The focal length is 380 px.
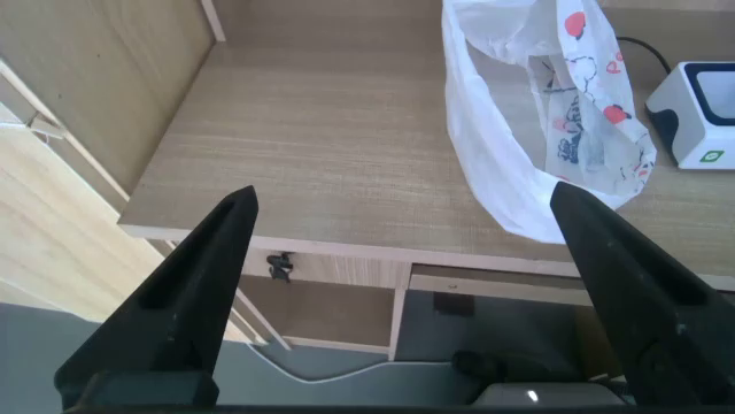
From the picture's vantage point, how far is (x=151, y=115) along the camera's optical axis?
1.537 feet

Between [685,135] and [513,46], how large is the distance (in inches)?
8.98

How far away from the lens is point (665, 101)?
1.462 feet

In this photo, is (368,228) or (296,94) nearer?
(368,228)

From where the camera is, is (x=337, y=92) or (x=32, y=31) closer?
(x=32, y=31)

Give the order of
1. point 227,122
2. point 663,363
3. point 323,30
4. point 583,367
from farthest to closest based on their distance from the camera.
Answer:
point 583,367
point 323,30
point 227,122
point 663,363

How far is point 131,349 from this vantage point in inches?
2.80

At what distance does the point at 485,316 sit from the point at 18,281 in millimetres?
1092

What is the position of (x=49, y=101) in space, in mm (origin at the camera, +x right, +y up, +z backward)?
(-280, 102, -339)

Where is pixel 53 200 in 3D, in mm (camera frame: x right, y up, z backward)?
(-363, 19, -444)

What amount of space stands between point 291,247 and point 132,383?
0.34 m

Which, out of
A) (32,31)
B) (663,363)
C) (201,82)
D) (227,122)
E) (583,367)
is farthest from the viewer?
(583,367)

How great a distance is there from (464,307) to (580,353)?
1.031ft

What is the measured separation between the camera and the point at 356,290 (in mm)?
983

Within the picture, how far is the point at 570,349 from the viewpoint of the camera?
102.6 centimetres

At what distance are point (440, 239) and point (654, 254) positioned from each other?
29.8 centimetres

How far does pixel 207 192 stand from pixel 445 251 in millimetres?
264

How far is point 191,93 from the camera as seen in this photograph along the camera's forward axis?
1.676ft

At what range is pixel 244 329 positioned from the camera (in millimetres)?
884

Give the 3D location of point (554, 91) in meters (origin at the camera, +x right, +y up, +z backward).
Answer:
(0.247, 0.163, -0.496)

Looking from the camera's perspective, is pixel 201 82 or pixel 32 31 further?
pixel 201 82

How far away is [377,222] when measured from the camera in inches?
15.71

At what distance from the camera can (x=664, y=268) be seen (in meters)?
0.09
